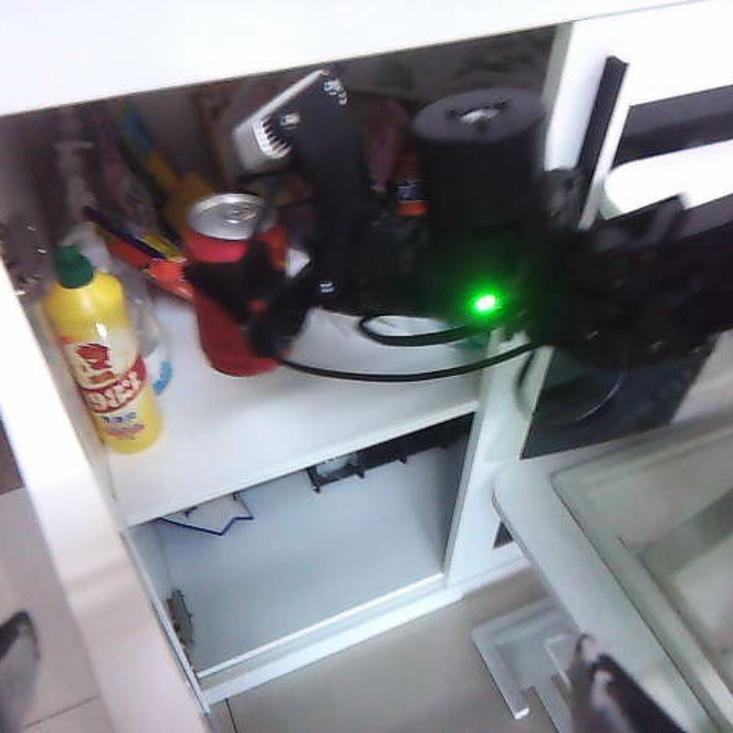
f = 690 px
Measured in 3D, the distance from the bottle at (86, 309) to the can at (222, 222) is 205 mm.
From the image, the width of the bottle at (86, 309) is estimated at 59 mm.
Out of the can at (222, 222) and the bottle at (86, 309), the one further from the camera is the bottle.
